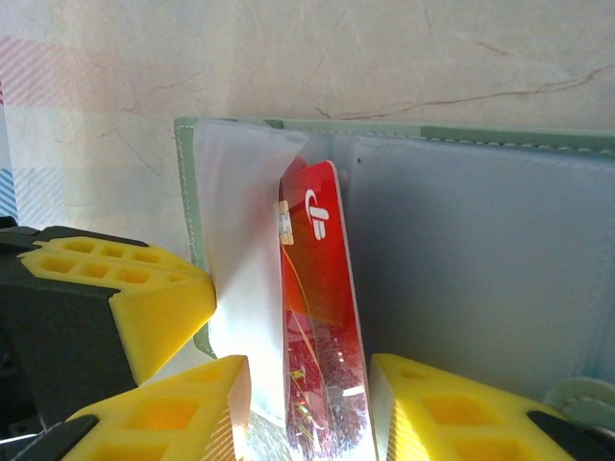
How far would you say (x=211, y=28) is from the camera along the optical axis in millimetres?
142

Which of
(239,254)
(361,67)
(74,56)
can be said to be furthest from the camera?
(74,56)

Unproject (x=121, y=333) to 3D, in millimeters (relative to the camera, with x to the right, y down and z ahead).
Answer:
(-58, 33, 120)

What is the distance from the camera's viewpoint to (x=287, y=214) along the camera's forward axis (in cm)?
9.9

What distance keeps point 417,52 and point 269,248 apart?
2.65 inches

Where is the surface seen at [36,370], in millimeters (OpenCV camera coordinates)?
(-84, 44, 118)

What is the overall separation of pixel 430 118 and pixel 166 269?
107mm

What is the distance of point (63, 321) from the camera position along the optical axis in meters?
0.115

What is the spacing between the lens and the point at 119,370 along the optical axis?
12.3cm

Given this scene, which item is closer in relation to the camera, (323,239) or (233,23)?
(323,239)

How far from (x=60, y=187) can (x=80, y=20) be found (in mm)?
154

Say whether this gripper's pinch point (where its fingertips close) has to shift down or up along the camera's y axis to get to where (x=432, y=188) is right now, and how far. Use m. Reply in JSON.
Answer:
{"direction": "up", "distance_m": 0.045}

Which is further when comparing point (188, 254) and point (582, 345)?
point (188, 254)

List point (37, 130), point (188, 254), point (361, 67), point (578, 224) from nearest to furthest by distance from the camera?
point (578, 224), point (361, 67), point (188, 254), point (37, 130)

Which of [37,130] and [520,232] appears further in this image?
[37,130]

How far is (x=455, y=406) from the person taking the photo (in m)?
0.071

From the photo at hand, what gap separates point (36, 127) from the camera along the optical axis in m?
0.363

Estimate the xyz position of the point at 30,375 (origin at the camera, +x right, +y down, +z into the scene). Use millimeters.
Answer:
(-86, 45, 118)

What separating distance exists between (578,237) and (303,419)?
0.080 metres

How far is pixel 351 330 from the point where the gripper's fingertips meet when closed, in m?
0.017

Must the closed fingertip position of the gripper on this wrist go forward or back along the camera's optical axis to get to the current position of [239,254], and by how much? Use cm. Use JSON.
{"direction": "forward", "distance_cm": 3.9}

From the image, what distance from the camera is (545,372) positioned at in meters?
0.074

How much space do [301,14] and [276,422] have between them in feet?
0.448

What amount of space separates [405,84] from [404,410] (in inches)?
2.84

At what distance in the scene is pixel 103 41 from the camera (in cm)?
21.8

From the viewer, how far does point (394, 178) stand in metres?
0.095

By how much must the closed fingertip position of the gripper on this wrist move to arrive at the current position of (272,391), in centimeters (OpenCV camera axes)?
(-1.2, 2.1, 3.9)
